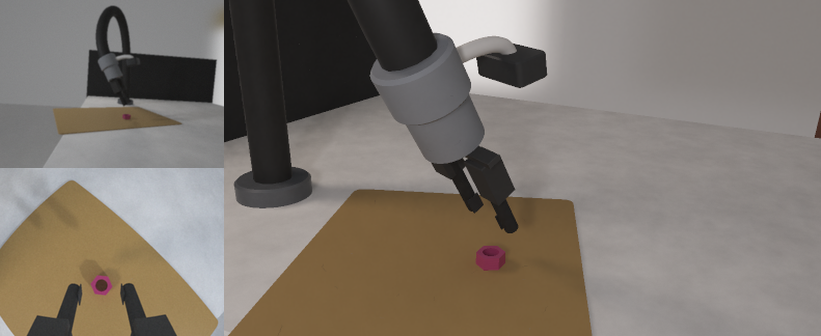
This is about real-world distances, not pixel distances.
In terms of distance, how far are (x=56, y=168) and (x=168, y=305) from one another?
339mm

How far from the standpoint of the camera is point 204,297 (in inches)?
7.35

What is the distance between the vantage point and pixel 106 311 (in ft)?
0.578

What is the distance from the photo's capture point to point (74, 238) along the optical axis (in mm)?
193

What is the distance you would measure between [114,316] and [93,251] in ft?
0.333

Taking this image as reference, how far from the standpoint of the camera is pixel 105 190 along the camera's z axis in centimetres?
21.3

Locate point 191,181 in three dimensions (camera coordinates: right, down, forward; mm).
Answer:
(188, -157, 229)

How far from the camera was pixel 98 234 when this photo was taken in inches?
7.68

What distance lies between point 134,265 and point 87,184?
0.540 feet

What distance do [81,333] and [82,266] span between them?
0.105 meters

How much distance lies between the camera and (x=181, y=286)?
0.186 metres

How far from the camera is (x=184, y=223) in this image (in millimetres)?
208

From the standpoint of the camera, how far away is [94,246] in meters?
0.192

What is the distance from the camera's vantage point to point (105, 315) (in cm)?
17.5

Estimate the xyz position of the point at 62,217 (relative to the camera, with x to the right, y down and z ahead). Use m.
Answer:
(-0.082, -0.057, 0.198)

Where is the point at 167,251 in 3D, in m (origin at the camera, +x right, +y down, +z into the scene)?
(0.089, 0.000, 0.198)
